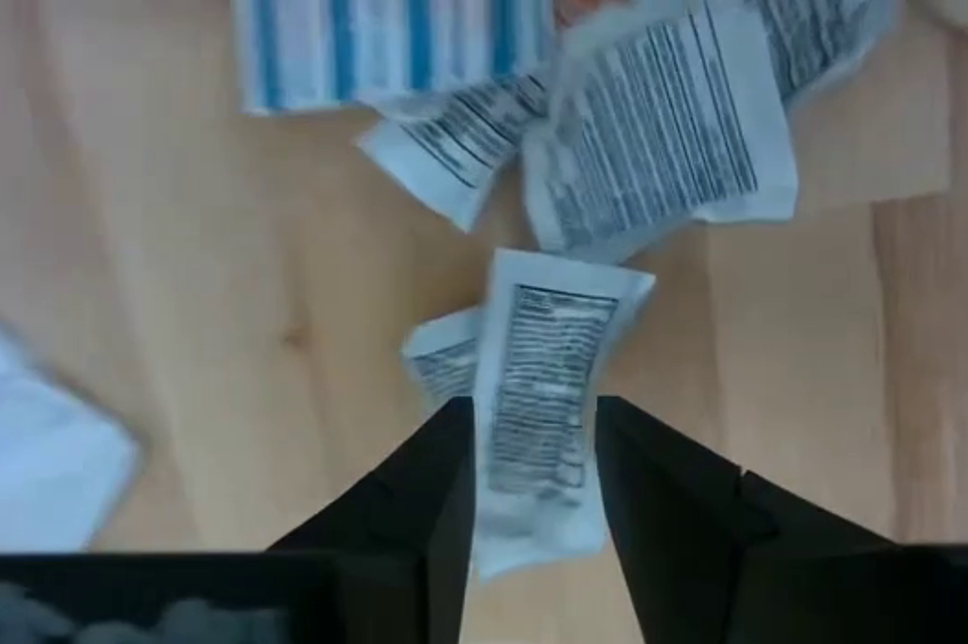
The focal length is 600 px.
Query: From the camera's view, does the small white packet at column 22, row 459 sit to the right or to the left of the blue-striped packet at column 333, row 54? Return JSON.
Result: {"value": "left"}
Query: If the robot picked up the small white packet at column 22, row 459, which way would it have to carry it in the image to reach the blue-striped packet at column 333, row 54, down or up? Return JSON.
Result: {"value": "up"}
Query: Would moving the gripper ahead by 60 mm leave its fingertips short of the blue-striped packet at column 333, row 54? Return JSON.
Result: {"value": false}
